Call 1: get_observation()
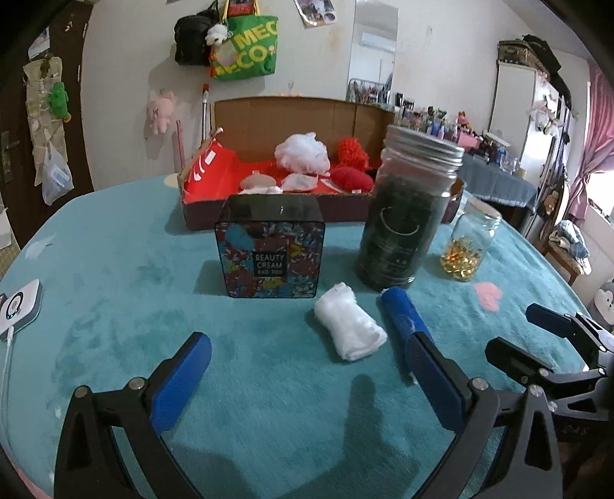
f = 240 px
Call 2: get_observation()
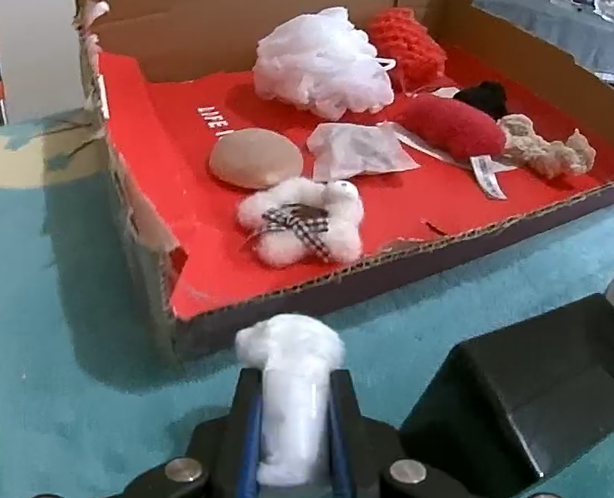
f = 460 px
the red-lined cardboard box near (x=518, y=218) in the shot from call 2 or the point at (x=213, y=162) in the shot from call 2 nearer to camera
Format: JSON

{"estimate": "red-lined cardboard box near (x=518, y=218) in the shot from call 2"}

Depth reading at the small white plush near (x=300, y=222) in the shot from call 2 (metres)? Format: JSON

{"estimate_m": 0.206}

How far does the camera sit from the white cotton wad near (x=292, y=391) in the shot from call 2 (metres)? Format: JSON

{"estimate_m": 0.106}

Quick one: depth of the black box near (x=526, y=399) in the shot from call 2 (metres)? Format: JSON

{"estimate_m": 0.098}

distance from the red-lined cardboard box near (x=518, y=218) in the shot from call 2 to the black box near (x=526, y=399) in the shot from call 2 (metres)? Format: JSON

{"estimate_m": 0.115}

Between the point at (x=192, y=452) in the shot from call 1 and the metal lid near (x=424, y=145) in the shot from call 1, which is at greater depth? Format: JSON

{"estimate": "metal lid near (x=424, y=145) in the shot from call 1"}

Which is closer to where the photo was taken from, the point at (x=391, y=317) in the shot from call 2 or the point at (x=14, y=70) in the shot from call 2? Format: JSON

{"estimate": "point at (x=391, y=317) in the shot from call 2"}

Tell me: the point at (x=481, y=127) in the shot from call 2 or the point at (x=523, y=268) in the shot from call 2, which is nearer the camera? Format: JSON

{"estimate": "point at (x=523, y=268) in the shot from call 2"}

